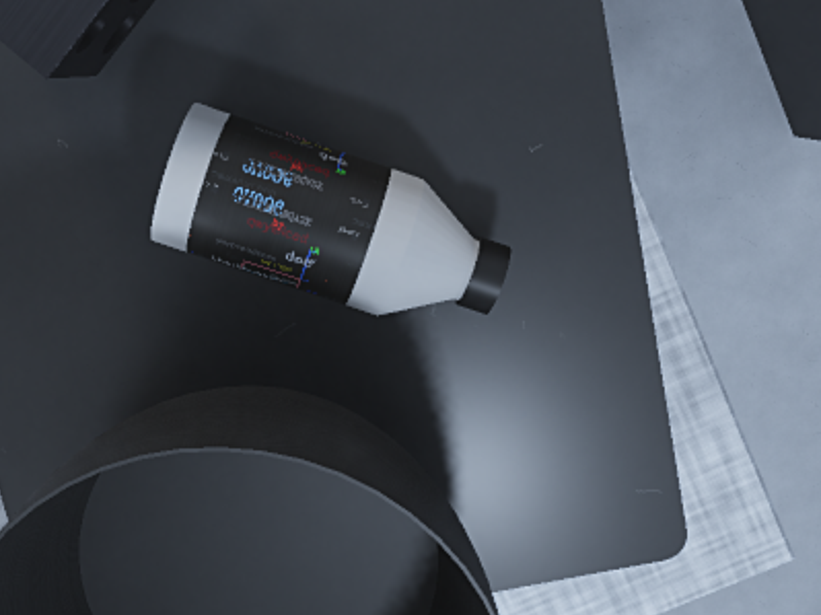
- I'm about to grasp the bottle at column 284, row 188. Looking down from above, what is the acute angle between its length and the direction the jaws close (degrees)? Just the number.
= 18
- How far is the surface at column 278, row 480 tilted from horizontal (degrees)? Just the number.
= 0
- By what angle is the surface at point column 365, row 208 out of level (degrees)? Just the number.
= 28
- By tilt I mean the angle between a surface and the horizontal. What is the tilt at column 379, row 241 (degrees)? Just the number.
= 7
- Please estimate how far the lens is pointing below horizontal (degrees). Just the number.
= 78
